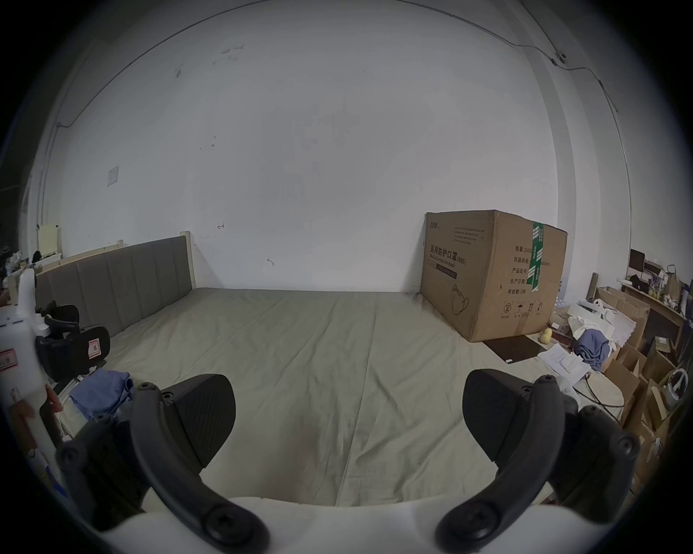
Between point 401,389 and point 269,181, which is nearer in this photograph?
point 401,389

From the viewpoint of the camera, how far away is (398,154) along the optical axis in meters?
1.03

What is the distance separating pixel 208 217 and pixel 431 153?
1434 millimetres

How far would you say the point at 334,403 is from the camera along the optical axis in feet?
1.38

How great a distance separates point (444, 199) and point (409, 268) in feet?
1.58

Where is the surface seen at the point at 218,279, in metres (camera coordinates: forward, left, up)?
(1.189, 0.844, -0.014)

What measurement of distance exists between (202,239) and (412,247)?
1.34 metres

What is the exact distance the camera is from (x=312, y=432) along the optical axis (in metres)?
0.33

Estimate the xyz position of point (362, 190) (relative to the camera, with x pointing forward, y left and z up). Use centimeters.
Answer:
(109.3, -9.3, 49.0)

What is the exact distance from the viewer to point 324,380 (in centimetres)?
49.4

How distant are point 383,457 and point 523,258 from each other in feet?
2.59

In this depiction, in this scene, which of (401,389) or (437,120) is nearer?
(401,389)

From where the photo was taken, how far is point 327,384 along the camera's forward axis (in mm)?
482

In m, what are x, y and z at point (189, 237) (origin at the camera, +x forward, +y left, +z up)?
(1.097, 1.043, 0.265)

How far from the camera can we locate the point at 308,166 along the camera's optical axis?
1.04 m

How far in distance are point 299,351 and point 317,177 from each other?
91.4 centimetres

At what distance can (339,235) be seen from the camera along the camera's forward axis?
115.7 cm

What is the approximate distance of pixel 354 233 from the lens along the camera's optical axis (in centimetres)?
115.9

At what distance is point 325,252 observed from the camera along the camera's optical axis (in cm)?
118.0

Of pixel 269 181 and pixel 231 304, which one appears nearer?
pixel 231 304

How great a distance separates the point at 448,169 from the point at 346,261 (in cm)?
85.5
